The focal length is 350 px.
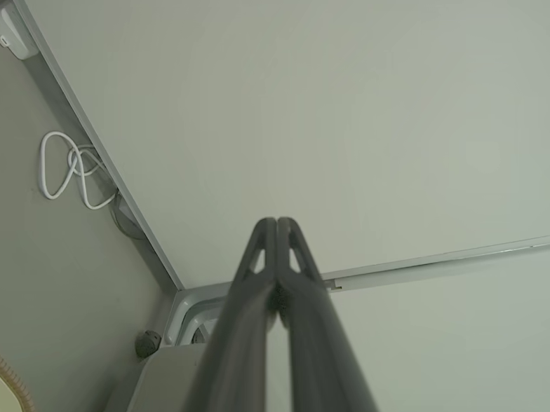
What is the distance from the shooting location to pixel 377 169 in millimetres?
747

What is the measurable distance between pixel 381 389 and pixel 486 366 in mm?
344

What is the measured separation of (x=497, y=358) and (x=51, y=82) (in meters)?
1.44

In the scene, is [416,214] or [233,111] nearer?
[233,111]

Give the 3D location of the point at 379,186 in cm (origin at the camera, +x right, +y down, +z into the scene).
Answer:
(23.7, -4.3, 76.7)

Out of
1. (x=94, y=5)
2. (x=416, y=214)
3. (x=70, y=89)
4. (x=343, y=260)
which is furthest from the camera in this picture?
(x=343, y=260)

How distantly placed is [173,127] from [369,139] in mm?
410

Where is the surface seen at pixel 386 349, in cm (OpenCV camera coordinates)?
(34.9, 44.8, 105.6)

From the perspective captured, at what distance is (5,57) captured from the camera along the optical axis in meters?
0.64

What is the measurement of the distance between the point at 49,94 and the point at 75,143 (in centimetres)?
11.4

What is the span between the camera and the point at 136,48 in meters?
0.65

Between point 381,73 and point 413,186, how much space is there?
264 millimetres

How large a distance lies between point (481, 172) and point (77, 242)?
885 mm

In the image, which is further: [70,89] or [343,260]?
[343,260]

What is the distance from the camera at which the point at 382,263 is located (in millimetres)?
888

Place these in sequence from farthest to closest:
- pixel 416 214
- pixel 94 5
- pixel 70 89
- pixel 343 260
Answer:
pixel 343 260
pixel 416 214
pixel 70 89
pixel 94 5

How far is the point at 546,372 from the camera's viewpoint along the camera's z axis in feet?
3.48

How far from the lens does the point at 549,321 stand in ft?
3.08

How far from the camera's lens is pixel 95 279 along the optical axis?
2.523 ft

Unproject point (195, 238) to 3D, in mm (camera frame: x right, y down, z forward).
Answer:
(-202, 84, 882)

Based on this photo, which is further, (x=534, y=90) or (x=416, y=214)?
(x=416, y=214)

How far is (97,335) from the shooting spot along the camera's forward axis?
742mm

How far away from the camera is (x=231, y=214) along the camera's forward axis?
32.82 inches
